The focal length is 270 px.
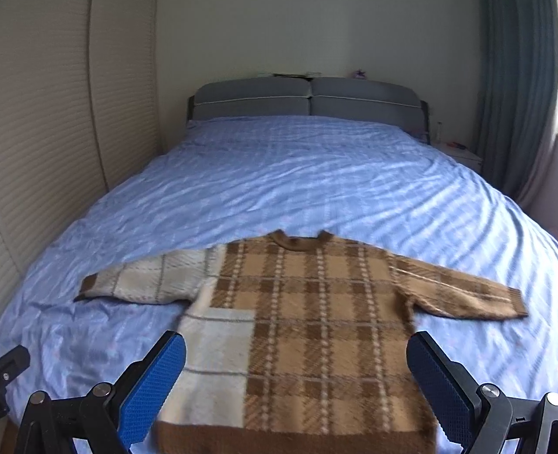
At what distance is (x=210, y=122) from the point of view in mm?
1798

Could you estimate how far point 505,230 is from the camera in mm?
611

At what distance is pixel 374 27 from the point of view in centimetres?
171.6

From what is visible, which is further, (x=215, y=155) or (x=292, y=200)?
(x=215, y=155)

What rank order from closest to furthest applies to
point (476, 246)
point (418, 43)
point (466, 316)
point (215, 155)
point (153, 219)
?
point (466, 316) < point (476, 246) < point (153, 219) < point (215, 155) < point (418, 43)

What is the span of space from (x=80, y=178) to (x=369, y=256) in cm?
167.6

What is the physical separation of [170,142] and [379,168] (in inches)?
79.78

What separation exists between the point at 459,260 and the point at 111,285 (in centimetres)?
75.3

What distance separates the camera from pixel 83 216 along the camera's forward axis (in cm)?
79.6

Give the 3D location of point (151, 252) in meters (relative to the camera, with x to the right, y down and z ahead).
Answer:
(-0.294, 0.054, 0.570)

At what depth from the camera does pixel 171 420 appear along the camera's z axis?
0.874 feet

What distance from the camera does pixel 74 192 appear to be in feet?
4.183

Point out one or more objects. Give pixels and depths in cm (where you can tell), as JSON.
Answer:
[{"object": "grey headboard", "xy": [310, 98], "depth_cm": 186.5}, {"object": "curtain", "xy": [515, 83]}, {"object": "blue striped bedspread", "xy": [315, 170], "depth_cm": 96.9}]

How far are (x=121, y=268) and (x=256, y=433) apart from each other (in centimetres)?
43.8

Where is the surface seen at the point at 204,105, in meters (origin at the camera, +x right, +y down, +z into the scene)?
(-0.589, -0.950, 1.901)

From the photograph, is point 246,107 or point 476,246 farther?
point 246,107

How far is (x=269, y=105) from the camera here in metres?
1.853

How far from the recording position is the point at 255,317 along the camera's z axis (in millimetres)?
420
